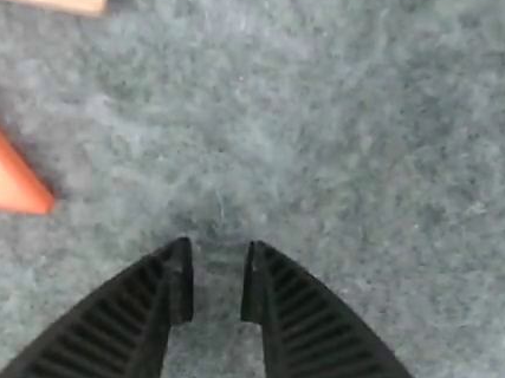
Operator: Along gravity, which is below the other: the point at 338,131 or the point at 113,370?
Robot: point at 338,131
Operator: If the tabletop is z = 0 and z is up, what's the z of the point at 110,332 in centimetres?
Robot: 2.6
